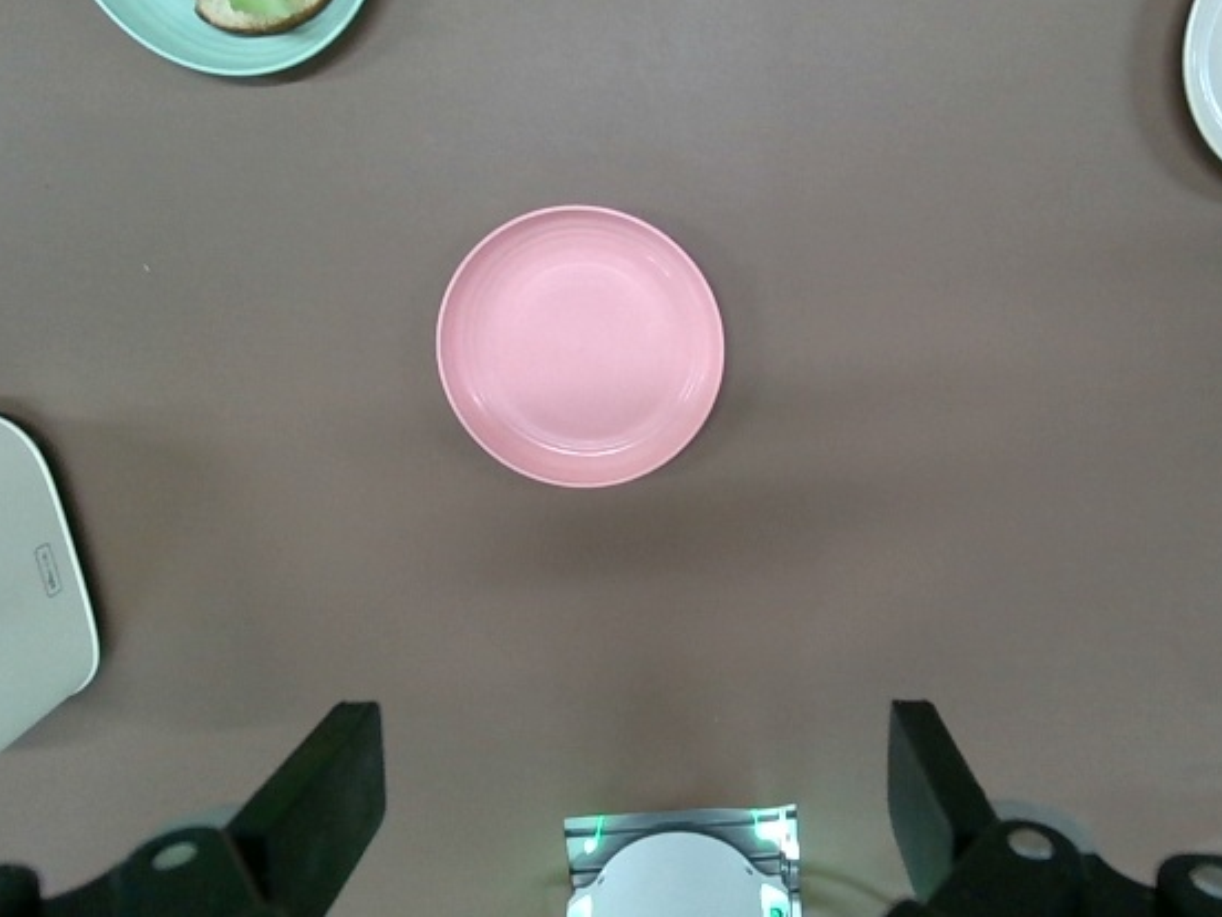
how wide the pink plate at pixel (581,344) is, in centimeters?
19.9 cm
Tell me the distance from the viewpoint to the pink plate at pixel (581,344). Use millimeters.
612 mm
